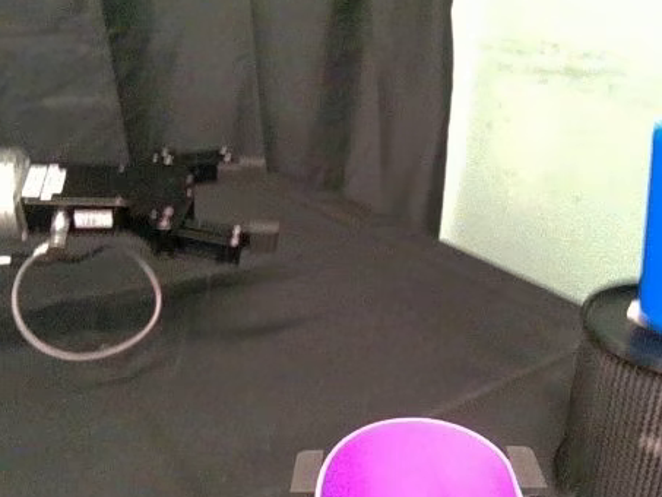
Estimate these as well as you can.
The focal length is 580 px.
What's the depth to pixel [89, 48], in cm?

73.9 centimetres

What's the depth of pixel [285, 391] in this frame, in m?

0.369 metres

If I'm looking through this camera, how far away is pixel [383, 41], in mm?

896 millimetres

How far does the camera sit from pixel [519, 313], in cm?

46.4 centimetres

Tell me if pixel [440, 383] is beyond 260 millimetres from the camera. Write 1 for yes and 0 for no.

1

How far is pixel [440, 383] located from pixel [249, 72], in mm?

604 millimetres

